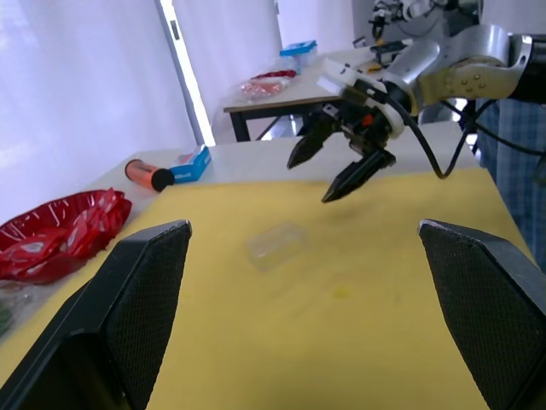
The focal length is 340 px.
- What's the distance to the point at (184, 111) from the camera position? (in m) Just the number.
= 1.227
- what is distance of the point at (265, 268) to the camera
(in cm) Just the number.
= 37.0
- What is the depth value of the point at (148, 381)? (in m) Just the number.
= 0.070
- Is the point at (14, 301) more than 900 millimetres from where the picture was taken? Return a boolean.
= false
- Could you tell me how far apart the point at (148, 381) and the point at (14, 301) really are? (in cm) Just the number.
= 46.7
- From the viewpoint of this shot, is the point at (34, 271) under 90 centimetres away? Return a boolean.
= true
